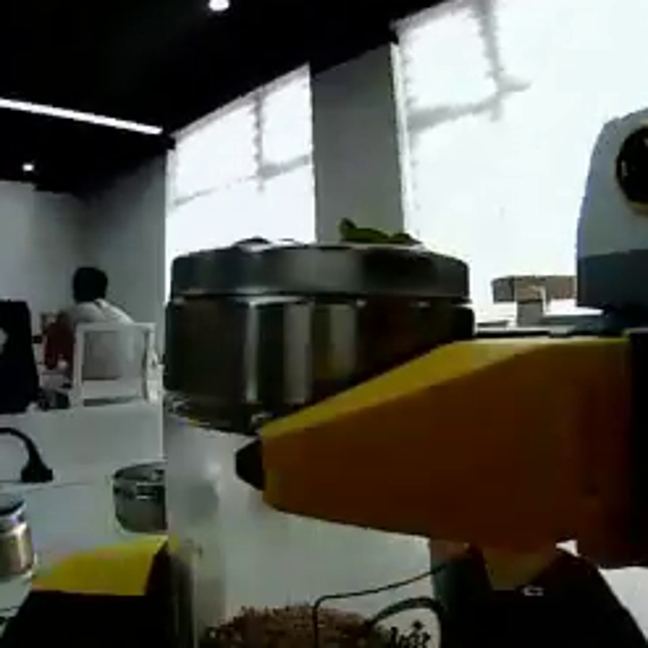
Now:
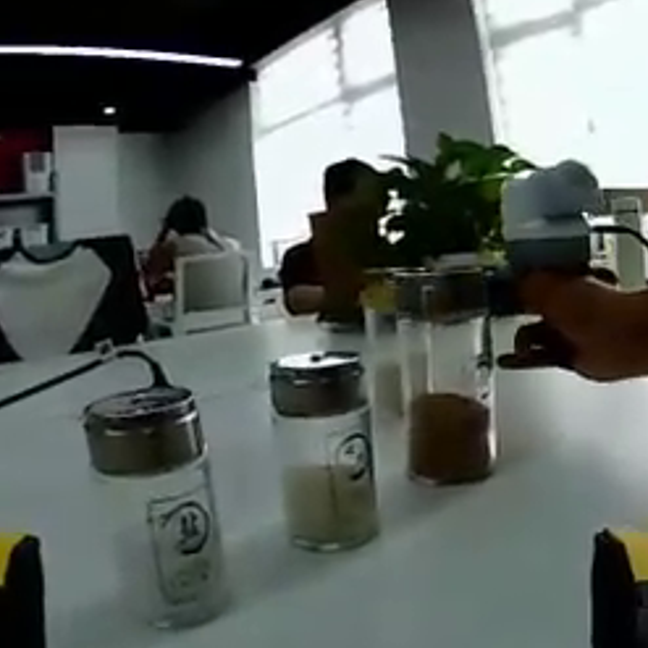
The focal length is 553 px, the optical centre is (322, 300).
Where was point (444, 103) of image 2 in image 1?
[357, 185]
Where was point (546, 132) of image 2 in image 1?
[454, 218]
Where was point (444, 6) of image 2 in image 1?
[366, 87]
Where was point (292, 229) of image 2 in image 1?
hidden
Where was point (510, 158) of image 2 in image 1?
[411, 246]
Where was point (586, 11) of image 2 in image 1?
[507, 97]
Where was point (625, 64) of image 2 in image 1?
[540, 151]
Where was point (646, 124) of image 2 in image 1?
[558, 211]
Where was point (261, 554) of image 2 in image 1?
out of view
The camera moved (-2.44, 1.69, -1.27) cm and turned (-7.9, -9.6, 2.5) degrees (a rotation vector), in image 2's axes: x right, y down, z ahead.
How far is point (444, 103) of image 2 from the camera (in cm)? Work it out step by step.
Same point in image 1: (357, 185)
Lens distortion: too large to triangulate
Depth ≈ 291.5 cm
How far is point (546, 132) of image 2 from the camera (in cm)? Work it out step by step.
Same point in image 1: (454, 218)
Lens distortion: too large to triangulate
Depth ≈ 250.7 cm
